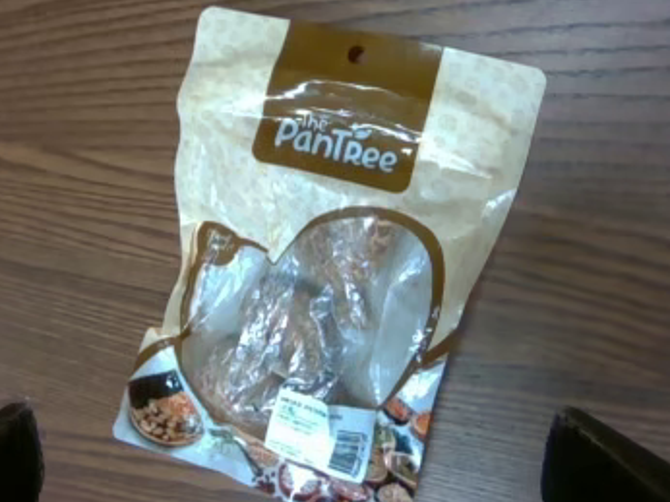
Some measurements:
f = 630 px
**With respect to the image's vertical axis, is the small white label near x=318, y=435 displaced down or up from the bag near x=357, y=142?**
down

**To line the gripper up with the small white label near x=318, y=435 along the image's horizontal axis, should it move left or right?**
right

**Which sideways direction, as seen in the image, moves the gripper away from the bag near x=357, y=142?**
left

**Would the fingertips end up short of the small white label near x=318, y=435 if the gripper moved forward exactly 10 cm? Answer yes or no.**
yes

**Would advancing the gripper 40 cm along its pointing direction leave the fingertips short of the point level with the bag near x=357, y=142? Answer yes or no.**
no

